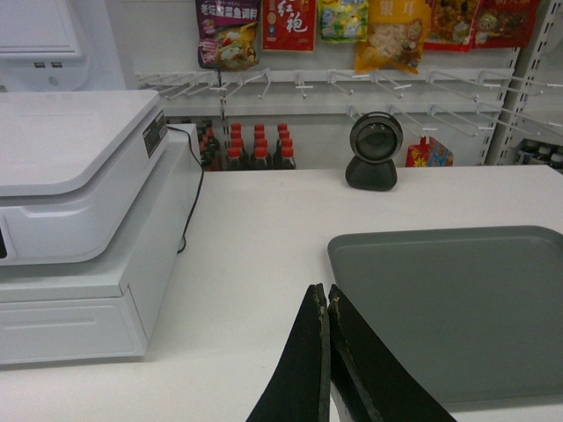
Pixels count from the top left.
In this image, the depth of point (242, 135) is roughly 1065 mm.
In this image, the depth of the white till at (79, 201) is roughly 270 mm.
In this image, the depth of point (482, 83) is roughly 1087 mm.
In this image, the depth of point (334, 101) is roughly 1085 mm.
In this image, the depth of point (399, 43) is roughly 966 mm.
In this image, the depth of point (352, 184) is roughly 658 mm.
